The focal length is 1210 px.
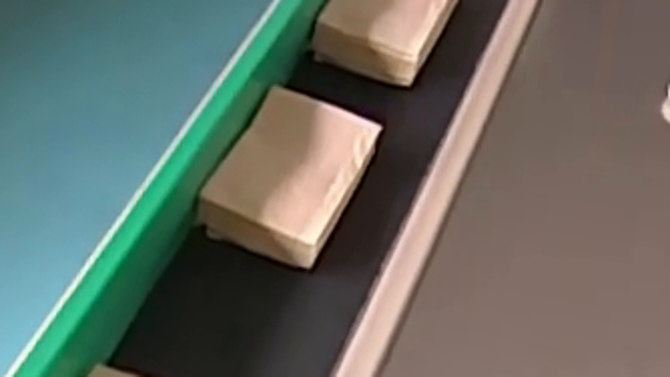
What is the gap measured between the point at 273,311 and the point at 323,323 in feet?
0.094

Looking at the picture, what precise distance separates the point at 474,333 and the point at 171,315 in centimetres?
50.6

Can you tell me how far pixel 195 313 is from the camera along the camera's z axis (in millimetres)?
684

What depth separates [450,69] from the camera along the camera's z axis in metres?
0.806

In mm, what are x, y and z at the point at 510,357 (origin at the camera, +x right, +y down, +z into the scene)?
(165, 159, 1146)

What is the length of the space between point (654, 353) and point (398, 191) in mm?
538

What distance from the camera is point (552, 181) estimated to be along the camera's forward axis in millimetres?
1091

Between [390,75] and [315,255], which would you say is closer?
[315,255]

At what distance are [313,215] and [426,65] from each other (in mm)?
197

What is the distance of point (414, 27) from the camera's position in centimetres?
78.8

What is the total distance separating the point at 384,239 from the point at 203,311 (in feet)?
0.363

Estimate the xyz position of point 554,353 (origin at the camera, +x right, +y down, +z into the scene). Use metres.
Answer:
(0.206, 0.155, 1.143)

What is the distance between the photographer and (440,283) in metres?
1.114

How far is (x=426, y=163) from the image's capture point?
0.731 m

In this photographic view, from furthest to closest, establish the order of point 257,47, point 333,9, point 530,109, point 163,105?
point 163,105
point 530,109
point 333,9
point 257,47

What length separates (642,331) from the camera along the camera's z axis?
1135mm

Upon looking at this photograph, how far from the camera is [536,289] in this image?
1.110m

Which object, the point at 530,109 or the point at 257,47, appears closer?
the point at 257,47

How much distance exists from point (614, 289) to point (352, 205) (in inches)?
19.40

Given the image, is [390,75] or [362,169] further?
[390,75]

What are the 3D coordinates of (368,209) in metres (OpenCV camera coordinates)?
(0.019, 0.012, 0.696)

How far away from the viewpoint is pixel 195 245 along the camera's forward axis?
2.204 feet

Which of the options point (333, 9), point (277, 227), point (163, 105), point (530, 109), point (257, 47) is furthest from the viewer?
point (163, 105)
